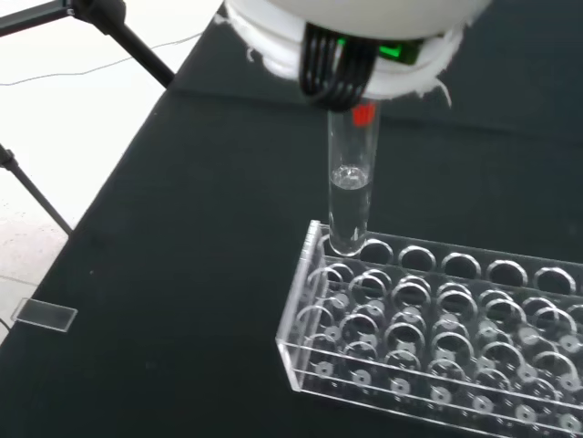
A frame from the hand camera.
Tell me the distance from the camera to the point at (321, 317).
Answer:
37.7cm.
Which is further into the scene, the point at (47, 183) or the point at (12, 385)?
Answer:
The point at (47, 183).
How far away from the viewer does the point at (383, 417) sit?
Answer:
33.6cm.
Please determine how far apart the point at (501, 168) and the point at (321, 317) are.
Answer:
19.2cm.
